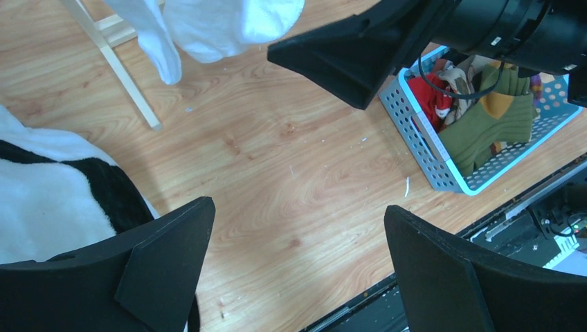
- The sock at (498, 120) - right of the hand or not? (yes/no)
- yes
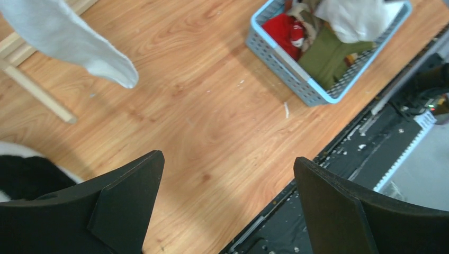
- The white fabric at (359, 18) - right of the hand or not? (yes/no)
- yes
